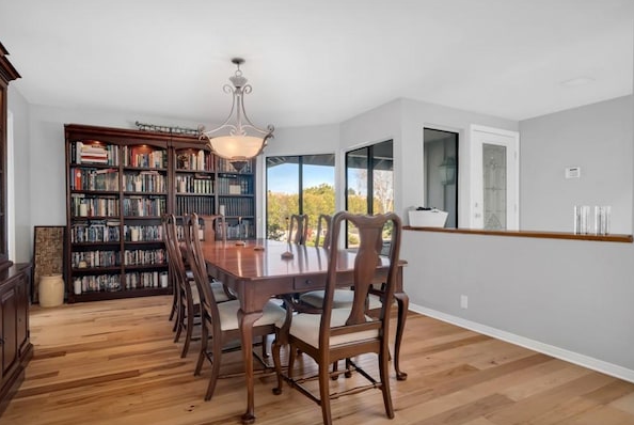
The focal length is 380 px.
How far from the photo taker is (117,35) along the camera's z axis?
2926mm

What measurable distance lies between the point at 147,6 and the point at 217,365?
2323 mm

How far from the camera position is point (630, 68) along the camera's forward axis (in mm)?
3680

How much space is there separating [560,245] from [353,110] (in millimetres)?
3053

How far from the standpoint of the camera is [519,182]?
5.59 m

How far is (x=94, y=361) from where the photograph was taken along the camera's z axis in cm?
284

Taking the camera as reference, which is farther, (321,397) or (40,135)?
(40,135)

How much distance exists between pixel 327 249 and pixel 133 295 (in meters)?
2.96

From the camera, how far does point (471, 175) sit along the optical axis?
5078mm

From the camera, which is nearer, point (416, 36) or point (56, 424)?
point (56, 424)

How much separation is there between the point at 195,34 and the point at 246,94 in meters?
1.56

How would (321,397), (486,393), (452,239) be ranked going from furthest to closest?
(452,239), (486,393), (321,397)

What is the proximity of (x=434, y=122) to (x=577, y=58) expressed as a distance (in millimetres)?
1633

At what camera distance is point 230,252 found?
3.22 meters

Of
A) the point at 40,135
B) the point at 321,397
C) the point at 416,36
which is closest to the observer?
the point at 321,397

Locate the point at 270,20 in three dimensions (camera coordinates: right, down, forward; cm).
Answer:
(-33, -136, 274)

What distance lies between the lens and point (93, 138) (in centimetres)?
483

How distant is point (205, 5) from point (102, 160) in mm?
3187

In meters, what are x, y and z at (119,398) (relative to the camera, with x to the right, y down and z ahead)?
(-1.18, 1.11, 2.27)

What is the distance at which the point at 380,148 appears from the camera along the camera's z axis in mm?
5109

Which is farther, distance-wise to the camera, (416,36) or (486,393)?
(416,36)

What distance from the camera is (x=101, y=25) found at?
9.03ft

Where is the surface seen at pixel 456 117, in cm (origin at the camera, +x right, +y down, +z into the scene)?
(180, -122, 500)
